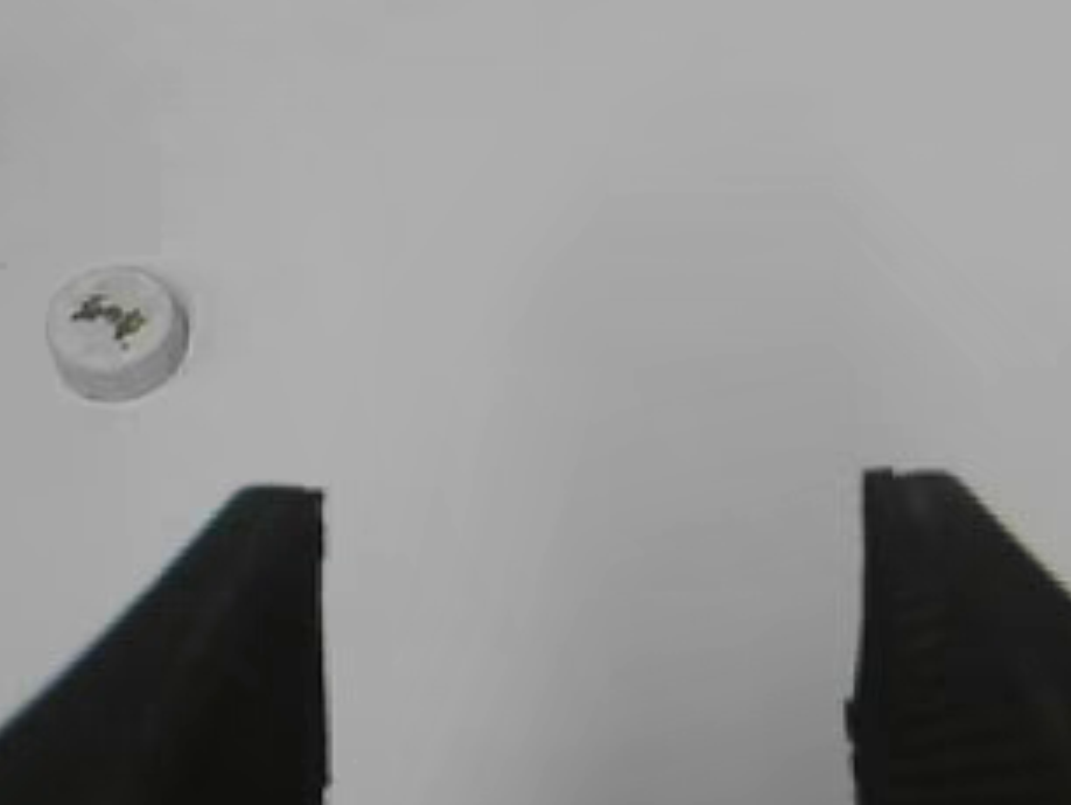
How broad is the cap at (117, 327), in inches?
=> Around 1.1 inches across.
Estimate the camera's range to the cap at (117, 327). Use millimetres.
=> Estimated at 385 millimetres.
